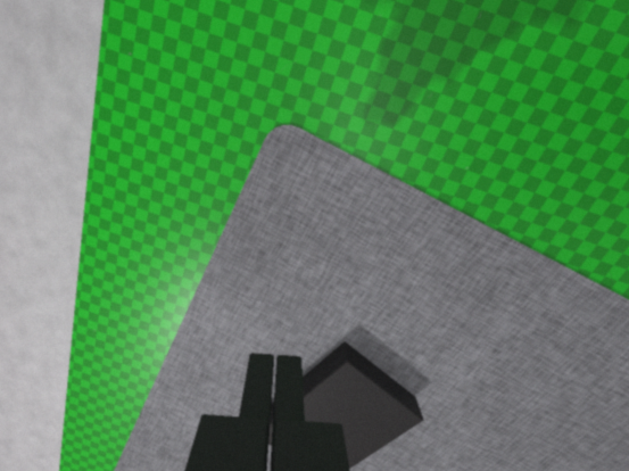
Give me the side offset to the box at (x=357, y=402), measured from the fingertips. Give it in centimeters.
6.0 to the right

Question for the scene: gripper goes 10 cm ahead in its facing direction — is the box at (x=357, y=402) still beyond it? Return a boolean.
False

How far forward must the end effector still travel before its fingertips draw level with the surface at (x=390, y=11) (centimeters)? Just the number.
10.7

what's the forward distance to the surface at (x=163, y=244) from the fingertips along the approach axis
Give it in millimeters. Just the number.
121

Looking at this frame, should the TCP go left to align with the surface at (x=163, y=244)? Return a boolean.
True

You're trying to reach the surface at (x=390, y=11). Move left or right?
right

